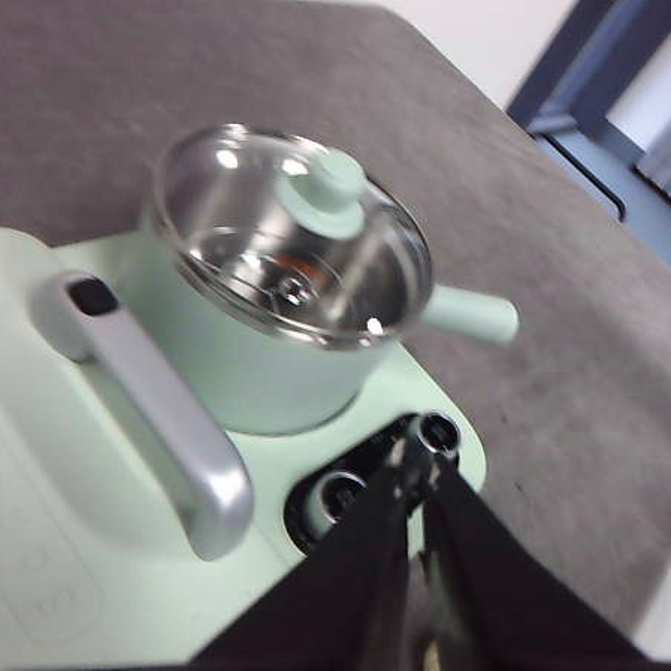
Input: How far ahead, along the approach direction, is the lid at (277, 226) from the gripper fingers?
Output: 0.232 metres
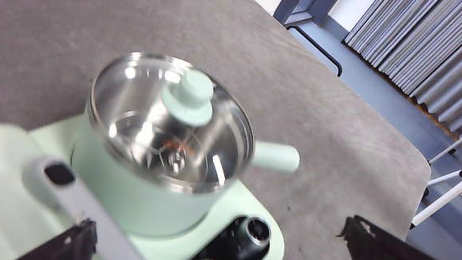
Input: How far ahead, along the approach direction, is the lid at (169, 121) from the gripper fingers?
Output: 0.193 metres
